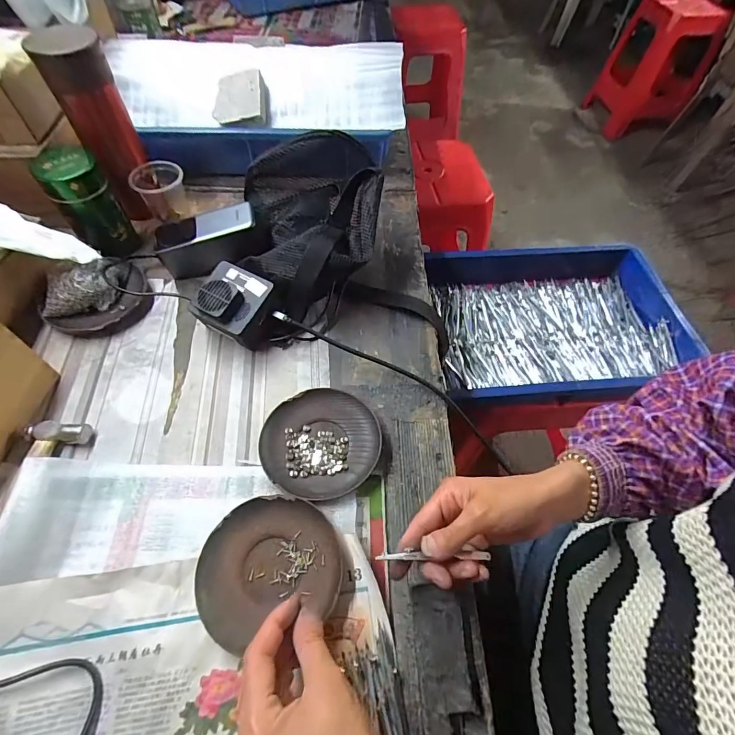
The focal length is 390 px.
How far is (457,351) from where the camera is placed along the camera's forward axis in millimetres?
608

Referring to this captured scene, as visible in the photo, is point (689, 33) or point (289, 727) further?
point (689, 33)

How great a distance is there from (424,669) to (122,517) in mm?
289

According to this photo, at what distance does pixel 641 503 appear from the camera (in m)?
0.333

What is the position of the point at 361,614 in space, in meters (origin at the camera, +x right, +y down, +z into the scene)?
(-0.005, 0.205, 0.325)

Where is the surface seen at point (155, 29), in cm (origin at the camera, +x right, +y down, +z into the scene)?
(-44.5, -71.0, 82.5)

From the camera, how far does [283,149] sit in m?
0.488

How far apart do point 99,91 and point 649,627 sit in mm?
730

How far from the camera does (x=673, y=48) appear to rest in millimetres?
1639

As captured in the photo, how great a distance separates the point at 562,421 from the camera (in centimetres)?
64.0

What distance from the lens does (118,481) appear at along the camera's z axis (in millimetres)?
374

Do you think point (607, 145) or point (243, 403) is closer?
point (243, 403)

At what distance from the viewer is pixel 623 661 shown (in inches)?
10.98

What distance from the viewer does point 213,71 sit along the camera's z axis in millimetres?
587

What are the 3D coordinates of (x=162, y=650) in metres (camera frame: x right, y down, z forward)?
(-0.158, 0.218, 0.302)

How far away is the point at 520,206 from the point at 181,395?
5.448ft

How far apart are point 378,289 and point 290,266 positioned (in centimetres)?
11.8

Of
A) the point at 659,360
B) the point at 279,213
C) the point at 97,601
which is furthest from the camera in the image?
the point at 659,360

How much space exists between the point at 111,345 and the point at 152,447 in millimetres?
149

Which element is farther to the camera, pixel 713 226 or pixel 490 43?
pixel 490 43

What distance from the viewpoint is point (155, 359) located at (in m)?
0.453

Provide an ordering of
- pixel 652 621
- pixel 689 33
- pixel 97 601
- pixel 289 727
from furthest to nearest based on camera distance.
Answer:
pixel 689 33
pixel 97 601
pixel 652 621
pixel 289 727

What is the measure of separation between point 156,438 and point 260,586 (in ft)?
0.596
